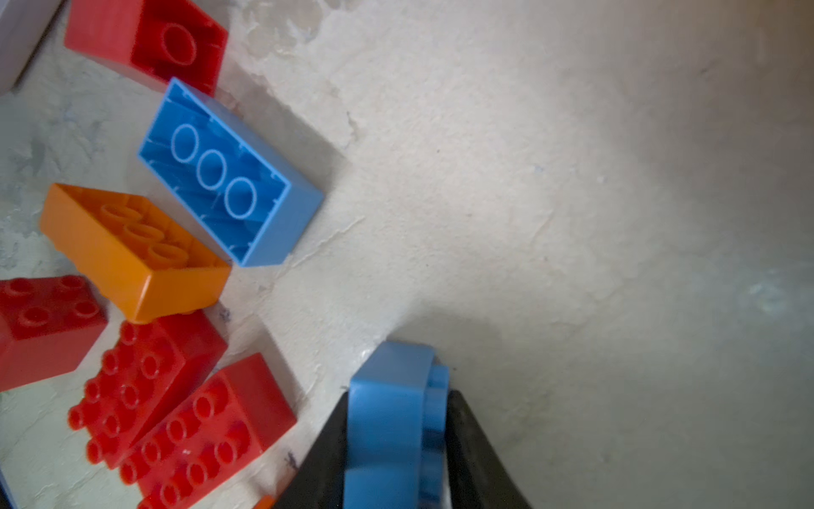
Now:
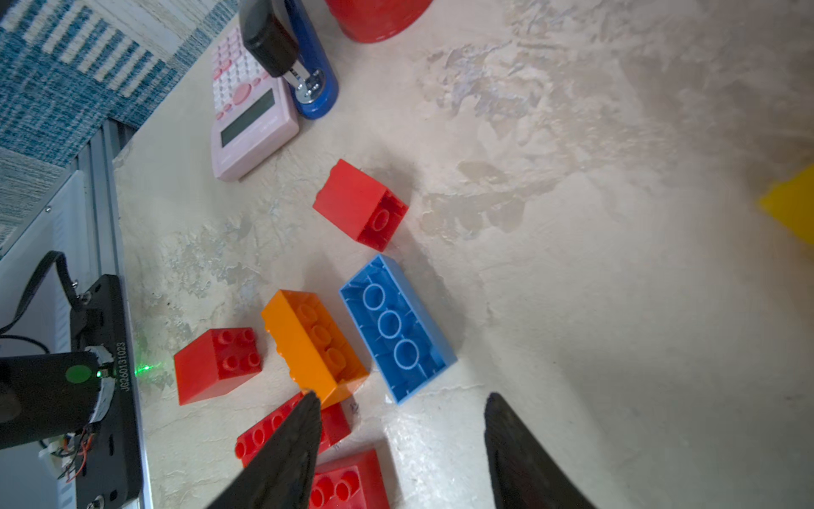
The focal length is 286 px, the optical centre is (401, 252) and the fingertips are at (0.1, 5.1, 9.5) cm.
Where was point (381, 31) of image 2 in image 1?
out of view
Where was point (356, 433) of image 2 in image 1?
[234, 344]
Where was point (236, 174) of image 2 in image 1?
[6, 82]
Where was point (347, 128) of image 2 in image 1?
out of view
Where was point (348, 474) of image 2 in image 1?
[212, 384]
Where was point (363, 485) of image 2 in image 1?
[236, 394]
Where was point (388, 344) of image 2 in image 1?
[216, 196]
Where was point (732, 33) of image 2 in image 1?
out of view
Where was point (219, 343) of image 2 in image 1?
[8, 296]
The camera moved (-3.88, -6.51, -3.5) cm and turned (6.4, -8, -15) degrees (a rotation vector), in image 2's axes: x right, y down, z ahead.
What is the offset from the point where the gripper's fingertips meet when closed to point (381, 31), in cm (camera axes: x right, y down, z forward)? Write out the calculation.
Same point in image 1: out of view, so can't triangulate
Depth by eye ≈ 21.0 cm
Right of the camera ≈ -1.5 cm
Down from the camera ≈ -15.1 cm
From the fingertips = (right, down, depth) − fingertips = (-1.5, -15.1, 21.0) − (0.1, 5.1, 9.5) = (-1.6, -20.2, 11.5) cm
Would the fingertips close on that exact spot? no
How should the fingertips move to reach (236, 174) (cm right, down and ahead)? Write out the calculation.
Same point in image 1: (6, 82)
Lens distortion: small
Without the rotation = (6, 82) rotated by (-6.4, 8, 15) degrees = (163, 72)
Disparity in y = 72 − 174 = -102 px
Pixels from centre = 72 − 252 = -180 px
Depth = (focal length × move down − pixels from centre × move ahead) / disparity = (286 × (-6.51) − (-180) × (-3.5)) / (-102) = (-1861.86 − 630) / (-102) = -2491.86 / (-102) = 24.4 cm
Right of the camera ≈ -14.1 cm
Down from the camera ≈ -6.2 cm
From the fingertips = (right, down, depth) − fingertips = (-14.1, -6.2, 24.4) − (0.1, 5.1, 9.5) = (-14.2, -11.3, 14.9) cm
Would the fingertips close on that exact spot? no
